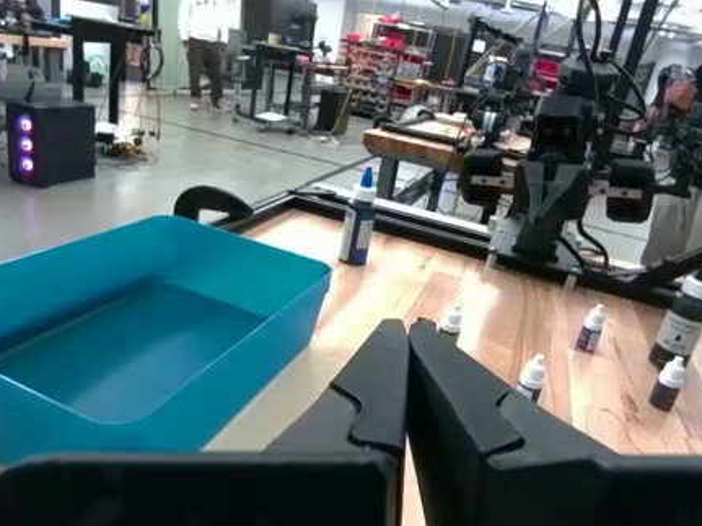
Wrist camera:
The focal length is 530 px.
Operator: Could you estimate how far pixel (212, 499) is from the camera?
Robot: Pixel (212, 499) sits about 34 mm away.
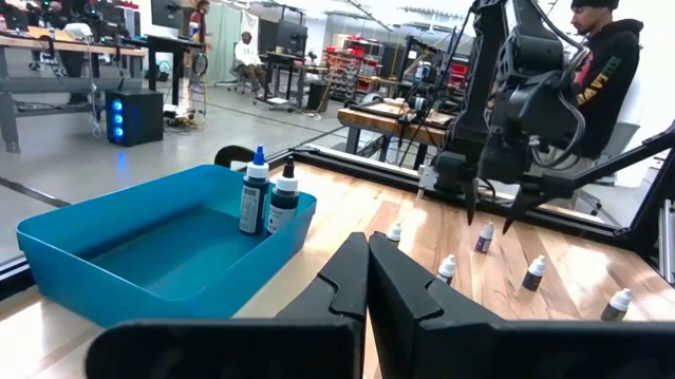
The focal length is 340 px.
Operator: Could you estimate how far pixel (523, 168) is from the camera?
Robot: Pixel (523, 168) sits about 427 mm away.
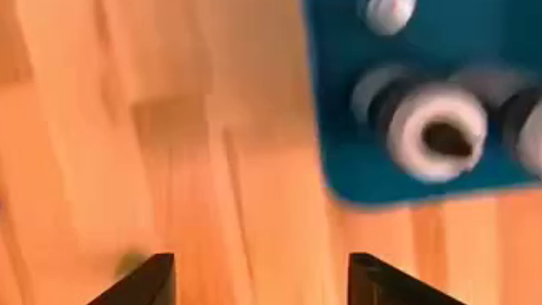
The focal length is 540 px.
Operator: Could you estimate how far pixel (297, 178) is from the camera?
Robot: Pixel (297, 178) sits about 287 mm away.
